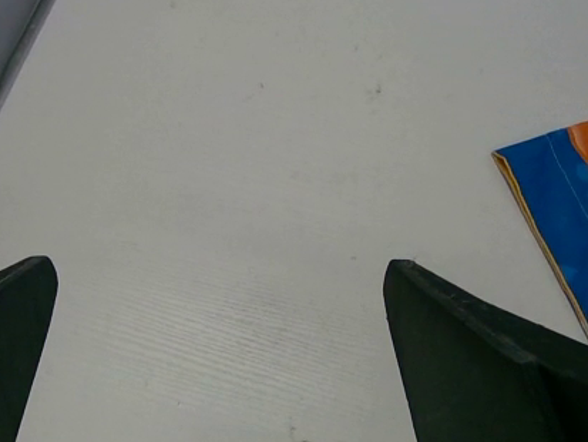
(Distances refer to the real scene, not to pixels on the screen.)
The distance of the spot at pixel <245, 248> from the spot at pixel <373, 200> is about 10 centimetres.
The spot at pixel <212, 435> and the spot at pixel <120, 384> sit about 7 centimetres from each other.
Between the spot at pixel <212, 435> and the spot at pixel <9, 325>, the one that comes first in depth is the spot at pixel <9, 325>.
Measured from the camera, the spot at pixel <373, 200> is 42 centimetres away.
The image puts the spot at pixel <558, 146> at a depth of 45 centimetres.
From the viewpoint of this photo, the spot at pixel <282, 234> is 41 centimetres away.
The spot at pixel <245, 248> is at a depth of 40 centimetres.
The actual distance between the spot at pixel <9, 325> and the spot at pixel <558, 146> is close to 44 centimetres.
